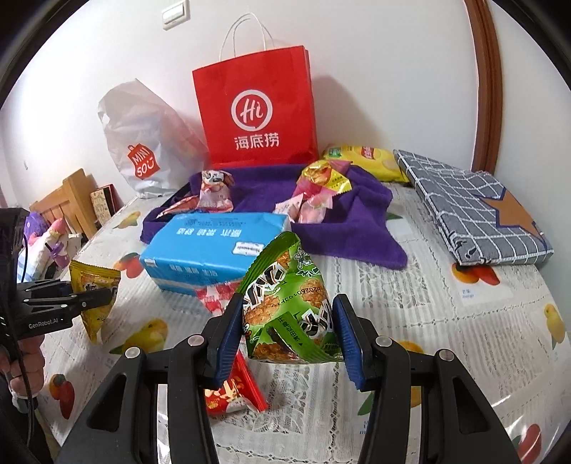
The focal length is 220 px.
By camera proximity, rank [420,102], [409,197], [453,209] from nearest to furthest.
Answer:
[453,209]
[409,197]
[420,102]

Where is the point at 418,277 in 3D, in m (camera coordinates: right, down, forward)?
(0.142, 0.038, 0.211)

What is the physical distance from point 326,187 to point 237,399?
0.281 metres

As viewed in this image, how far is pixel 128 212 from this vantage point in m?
0.429

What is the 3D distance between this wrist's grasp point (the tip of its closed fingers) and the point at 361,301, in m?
0.101

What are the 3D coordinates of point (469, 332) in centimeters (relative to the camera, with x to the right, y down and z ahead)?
(17.3, 8.6, 14.6)

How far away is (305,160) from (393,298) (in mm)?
305

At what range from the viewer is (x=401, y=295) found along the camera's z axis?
198mm

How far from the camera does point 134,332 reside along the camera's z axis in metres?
0.184

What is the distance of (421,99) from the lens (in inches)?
14.61

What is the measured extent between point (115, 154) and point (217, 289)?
520mm

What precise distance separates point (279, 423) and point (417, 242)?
10.05 inches

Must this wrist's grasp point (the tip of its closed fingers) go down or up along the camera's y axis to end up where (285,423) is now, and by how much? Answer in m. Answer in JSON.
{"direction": "down", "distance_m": 0.092}

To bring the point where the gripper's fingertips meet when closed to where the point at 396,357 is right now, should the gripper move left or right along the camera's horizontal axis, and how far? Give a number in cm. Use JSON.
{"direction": "right", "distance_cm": 3.7}

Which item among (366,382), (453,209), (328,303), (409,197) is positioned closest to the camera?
(366,382)

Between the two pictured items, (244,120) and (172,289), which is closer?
(172,289)

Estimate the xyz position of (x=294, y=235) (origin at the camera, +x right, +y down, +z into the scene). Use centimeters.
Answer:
(0.2, -0.4, 11.9)

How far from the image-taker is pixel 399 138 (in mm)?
445

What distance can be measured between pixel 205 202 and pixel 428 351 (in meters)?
0.365

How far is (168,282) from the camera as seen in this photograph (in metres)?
0.213

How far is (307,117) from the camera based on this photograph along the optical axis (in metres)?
0.347

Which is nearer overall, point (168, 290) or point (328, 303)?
point (328, 303)

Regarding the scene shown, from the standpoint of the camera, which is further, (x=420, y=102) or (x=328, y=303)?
(x=420, y=102)

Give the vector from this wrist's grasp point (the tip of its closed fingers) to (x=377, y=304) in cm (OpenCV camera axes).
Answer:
(8.3, 2.3, 6.5)

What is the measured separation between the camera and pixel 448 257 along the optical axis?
0.223 m

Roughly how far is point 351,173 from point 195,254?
26.0 cm

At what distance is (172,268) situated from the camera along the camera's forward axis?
193 mm
